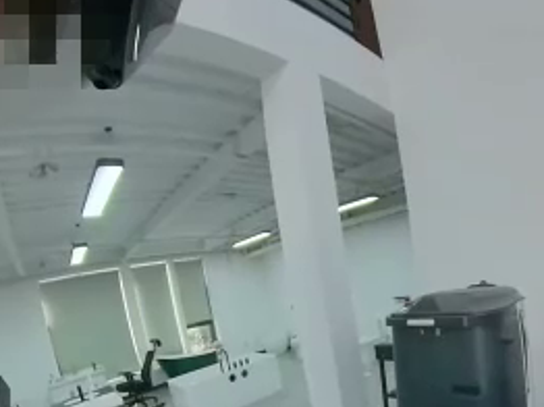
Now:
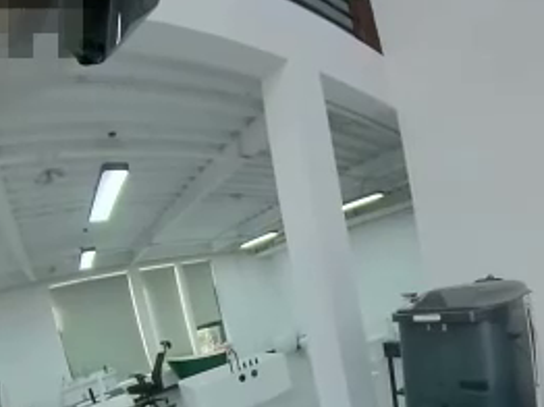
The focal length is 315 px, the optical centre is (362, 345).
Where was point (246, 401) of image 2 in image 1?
[235, 402]
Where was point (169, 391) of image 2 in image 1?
[158, 390]
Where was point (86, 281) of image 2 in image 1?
[76, 277]
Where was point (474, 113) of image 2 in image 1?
[471, 119]
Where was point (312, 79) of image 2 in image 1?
[312, 82]
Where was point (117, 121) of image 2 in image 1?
[114, 117]
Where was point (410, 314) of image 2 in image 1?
[403, 318]
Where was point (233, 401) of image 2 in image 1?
[223, 401]
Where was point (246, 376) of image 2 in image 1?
[236, 376]
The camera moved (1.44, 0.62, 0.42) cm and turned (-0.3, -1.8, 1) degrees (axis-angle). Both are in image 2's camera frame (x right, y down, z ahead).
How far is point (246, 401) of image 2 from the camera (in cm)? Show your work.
In image 1: (235, 402)
Lens distortion: small
Without the rotation = (235, 402) rotated by (0.3, 1.8, -1) degrees = (247, 402)
Disparity in x = 247 - 246 = 1 px, too small to triangulate
Depth by eye ~ 385.9 cm
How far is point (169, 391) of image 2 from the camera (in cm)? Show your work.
In image 1: (158, 390)
Lens distortion: too large to triangulate
Depth by eye ~ 481.5 cm
